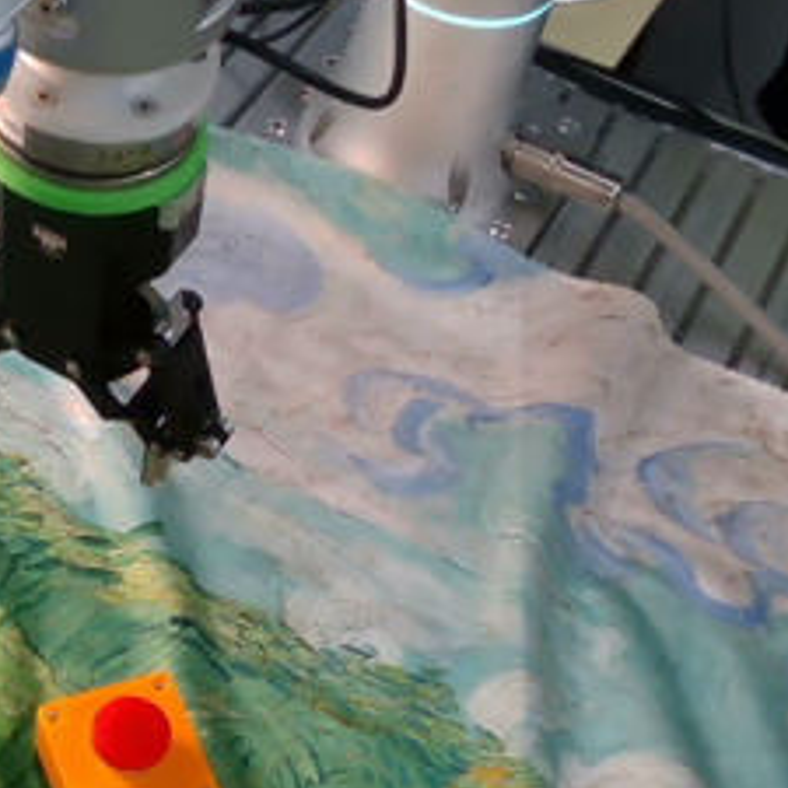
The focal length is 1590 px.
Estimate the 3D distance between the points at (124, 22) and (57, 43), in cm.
2.4
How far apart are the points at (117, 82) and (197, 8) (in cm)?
3.5
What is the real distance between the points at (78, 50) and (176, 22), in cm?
3.3
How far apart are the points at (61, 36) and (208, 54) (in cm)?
5.4
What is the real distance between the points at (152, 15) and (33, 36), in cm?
4.0
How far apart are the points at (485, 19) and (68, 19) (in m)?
0.581
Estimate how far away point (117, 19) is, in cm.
49.7
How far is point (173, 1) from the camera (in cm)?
49.9
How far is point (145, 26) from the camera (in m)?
0.502
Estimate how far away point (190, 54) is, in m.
0.522
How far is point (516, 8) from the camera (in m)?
1.012
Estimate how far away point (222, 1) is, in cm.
51.6
